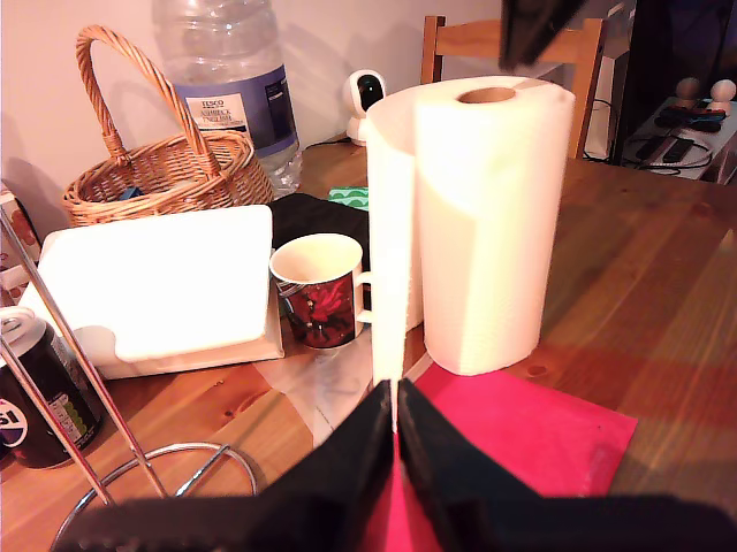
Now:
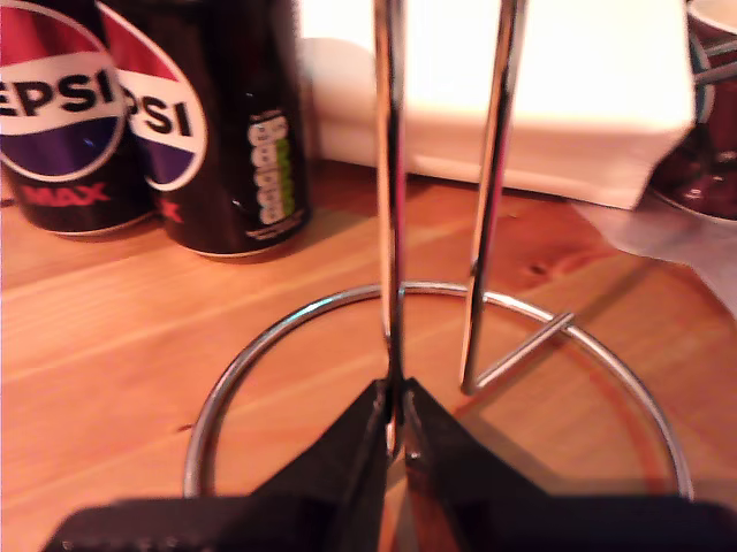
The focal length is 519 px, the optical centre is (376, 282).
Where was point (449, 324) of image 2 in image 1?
[180, 462]
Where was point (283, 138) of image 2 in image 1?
[68, 402]
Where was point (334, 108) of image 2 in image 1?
[99, 363]
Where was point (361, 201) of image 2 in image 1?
[135, 400]
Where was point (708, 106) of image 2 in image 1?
[290, 305]
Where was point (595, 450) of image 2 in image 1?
hidden
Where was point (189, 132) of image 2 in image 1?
[17, 420]
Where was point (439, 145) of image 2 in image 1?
[163, 363]
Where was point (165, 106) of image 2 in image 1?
[2, 414]
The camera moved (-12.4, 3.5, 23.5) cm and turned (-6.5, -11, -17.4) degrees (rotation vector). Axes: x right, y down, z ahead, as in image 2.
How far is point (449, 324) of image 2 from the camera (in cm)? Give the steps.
Same point in image 1: (180, 462)
Lens distortion: small
With the camera's turn undone = (180, 462) rotated by (6.5, 11, 17.4) degrees = (258, 344)
Shift in x = 258 - 449 = -191 px
Pixels from centre = 258 - 376 = -118 px
Depth = (focal length · move right - pixels from centre · move ahead) / shift = (519 · (-12.4) - (-118) · 23.5) / (-191) = (-6435.6 - (-2773)) / (-191) = -3662.6 / (-191) = 19.2 cm
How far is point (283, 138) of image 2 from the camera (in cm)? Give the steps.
Same point in image 1: (68, 402)
Lens distortion: small
With the camera's turn undone = (68, 402) rotated by (6.5, 11, 17.4) degrees = (181, 261)
Shift in y = 261 - 138 = 123 px
Pixels from centre = 261 - 282 = -21 px
Depth = (focal length · move down - pixels from centre · move ahead) / shift = (519 · 3.5 - (-21) · 23.5) / 123 = (1816.5 - (-493.5)) / 123 = 2310 / 123 = 18.8 cm
